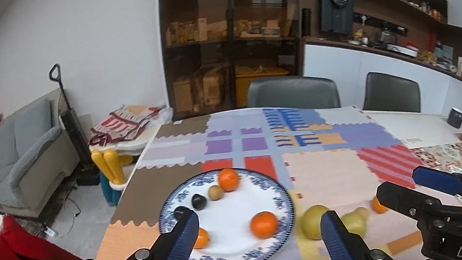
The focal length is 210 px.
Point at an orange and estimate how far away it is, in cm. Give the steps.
Location: (264, 223)
Edges: (250, 228), (278, 221)
Apparent span = √((278 − 250)² + (228 − 221)²) = 29 px
Actual span ≈ 3.9 cm
Depth = focal length × actual span ÷ apparent span = 210 × 3.9 ÷ 29 = 28.2 cm
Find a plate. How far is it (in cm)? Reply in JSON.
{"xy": [234, 251], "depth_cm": 26.9}
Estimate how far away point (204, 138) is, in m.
0.553
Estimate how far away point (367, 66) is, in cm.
112.7
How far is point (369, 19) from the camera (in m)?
1.263
